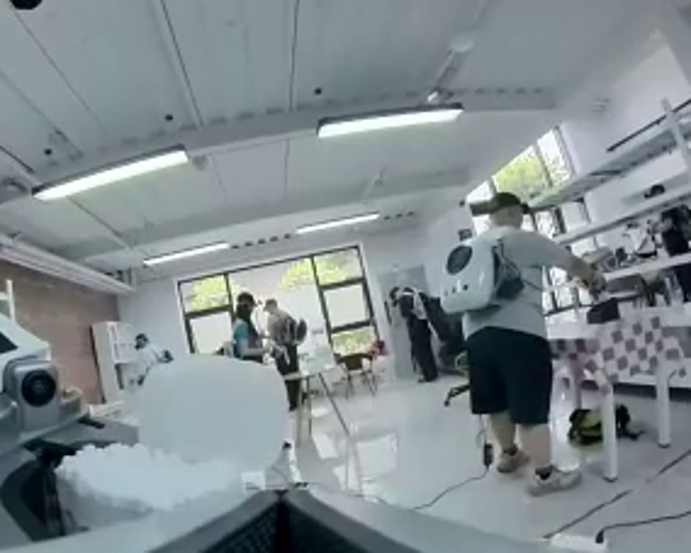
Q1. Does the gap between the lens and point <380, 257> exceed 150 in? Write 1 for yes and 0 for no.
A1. 1

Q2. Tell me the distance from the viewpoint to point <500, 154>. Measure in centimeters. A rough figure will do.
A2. 452 cm, roughly.

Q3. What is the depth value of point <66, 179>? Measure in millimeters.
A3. It's 2158 mm away.

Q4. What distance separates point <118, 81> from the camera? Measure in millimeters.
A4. Around 1918 mm.

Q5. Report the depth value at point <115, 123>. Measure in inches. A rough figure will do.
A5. The camera is 89 in from point <115, 123>.

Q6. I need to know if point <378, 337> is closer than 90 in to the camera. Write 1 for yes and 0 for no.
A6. 0

